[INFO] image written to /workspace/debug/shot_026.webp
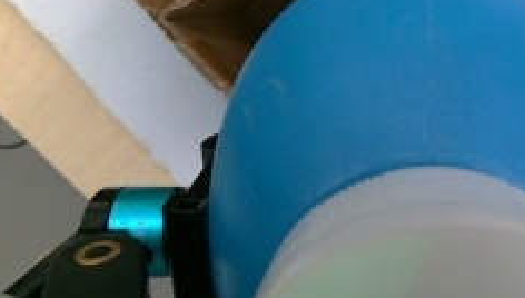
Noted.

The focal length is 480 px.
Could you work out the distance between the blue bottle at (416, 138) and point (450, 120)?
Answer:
0.6 cm.
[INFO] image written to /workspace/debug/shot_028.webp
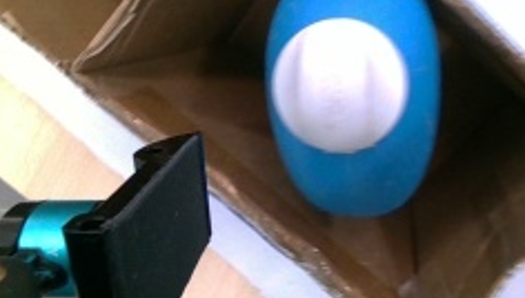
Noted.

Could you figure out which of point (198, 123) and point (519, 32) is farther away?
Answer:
Point (519, 32).
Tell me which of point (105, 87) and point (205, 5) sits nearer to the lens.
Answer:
Point (105, 87).
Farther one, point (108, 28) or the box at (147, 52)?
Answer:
The box at (147, 52).
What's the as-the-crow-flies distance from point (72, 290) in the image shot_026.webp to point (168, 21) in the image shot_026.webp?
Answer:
14.5 cm.
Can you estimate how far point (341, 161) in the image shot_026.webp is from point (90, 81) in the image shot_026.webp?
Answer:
36.8 cm.
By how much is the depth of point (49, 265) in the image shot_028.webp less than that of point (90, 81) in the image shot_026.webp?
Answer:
32.9 cm.
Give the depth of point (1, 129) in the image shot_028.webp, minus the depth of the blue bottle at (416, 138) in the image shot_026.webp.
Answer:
33.3 cm.
